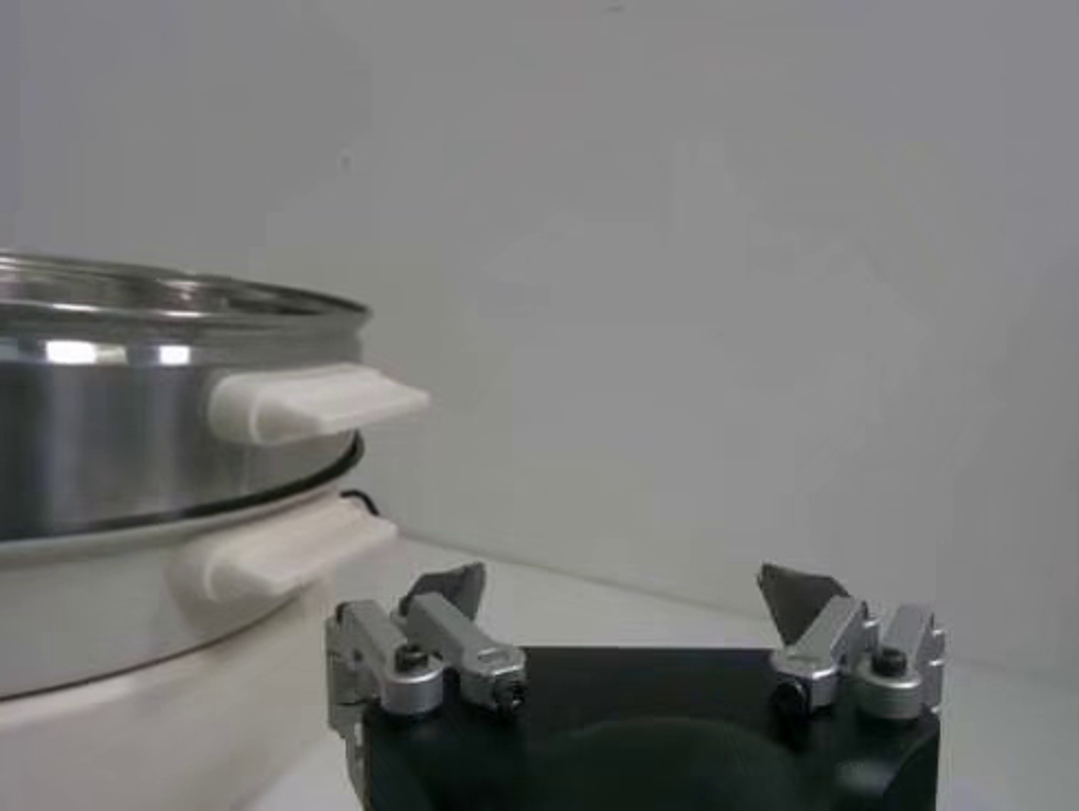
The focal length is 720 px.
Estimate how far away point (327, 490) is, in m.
0.314
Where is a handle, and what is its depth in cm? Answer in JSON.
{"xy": [302, 404], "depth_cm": 25.3}
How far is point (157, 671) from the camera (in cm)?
25.9
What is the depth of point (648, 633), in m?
0.545
